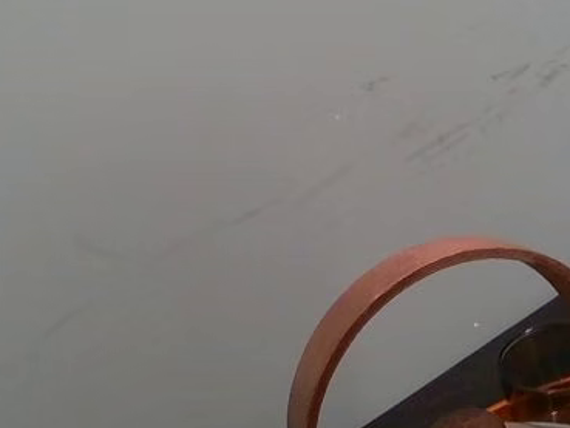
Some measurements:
Find the depth of pixel x=150, y=189. (Unit: cm) Leave out the unit.

37.8

Between pixel x=150, y=189 and pixel x=558, y=20, how far is it (cm)? Leave out the unit.

31.0

camera to pixel x=515, y=413 distance pls
(Unit: cm) Leave out the unit.

31.2

Say the depth of pixel x=283, y=209. (Unit: cm) Leave out the unit.

40.1

depth of pixel x=88, y=368
(Unit: cm) Leave out the unit.

38.5

